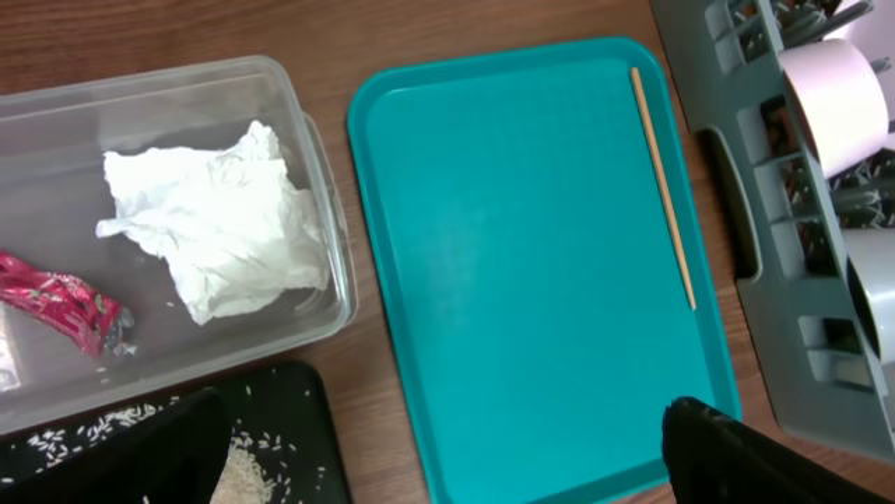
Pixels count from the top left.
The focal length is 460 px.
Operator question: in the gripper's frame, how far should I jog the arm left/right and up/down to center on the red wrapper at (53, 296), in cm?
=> The gripper should go 28.3 cm left and 9.7 cm down.
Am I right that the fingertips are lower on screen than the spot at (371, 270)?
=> Yes.
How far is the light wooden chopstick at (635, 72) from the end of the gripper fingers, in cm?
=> My estimate: 44.6 cm.
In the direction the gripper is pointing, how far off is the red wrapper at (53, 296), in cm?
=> Roughly 20.5 cm.
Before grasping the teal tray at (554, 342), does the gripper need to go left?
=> no
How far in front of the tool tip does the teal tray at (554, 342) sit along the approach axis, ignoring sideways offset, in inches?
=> I'd say 10.5 in.
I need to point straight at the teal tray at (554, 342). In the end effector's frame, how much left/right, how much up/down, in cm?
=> To line the gripper up with the teal tray at (554, 342) in its own frame, it should move 9.7 cm right and 18.3 cm down.
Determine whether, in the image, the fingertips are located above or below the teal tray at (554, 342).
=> The fingertips appear below the teal tray at (554, 342) in the image.
